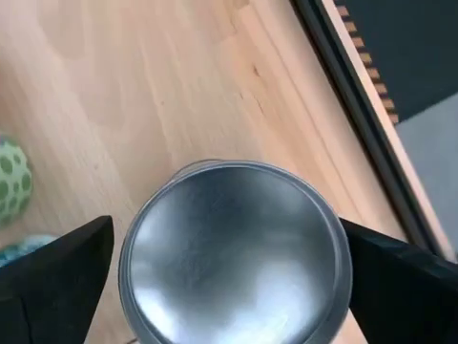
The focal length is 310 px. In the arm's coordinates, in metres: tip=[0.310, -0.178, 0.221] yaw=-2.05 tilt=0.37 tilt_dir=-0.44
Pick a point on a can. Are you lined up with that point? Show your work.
Can: pixel (234, 252)
Spot straight below the gripper: (223, 227)
Error right in the image: about 0.001 m
Error up in the image: about -0.004 m
Image right, in the arm's axes = (cos(yaw), sin(yaw)) = (cos(-2.05), sin(-2.05)) = (-0.461, -0.887)
Image up, in the arm's axes = (-sin(yaw), cos(yaw)) = (0.887, -0.461)
Move = error right * image right + error up * image up = 0.001 * (-0.461, -0.887) + (-0.004) * (0.887, -0.461) = (-0.004, 0.001) m
Target = tip + move = (0.310, -0.178) + (-0.004, 0.001) = (0.306, -0.177) m
Distance to move = sqrt((-0.004)^2 + 0.001^2) = 0.004 m
Lined up (within 0.02 m)? 0.004 < 0.02, so yes
